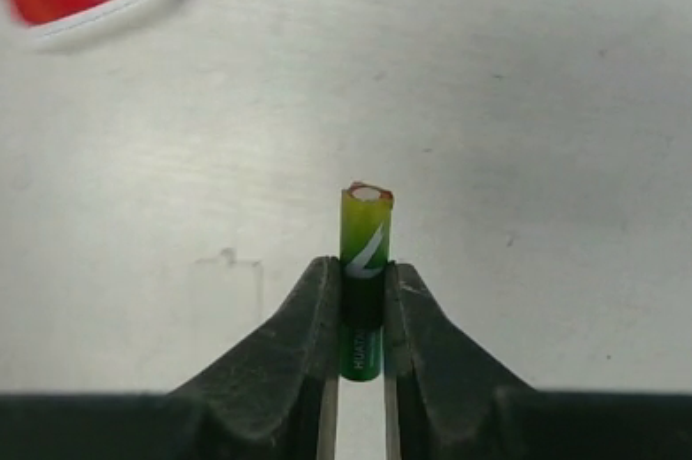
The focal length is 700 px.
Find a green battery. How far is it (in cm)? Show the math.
Position in the image: (365, 204)
Edges: (358, 381), (368, 185)
Size in the image = √((368 - 358)² + (381 - 185)²) = 196 px
Real size ≈ 4.0 cm
Distance = focal length · real size / size in the image = 700 · 4.0 / 196 = 14.3 cm
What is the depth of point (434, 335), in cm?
9.9
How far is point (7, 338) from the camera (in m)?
0.253
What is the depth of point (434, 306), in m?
0.114
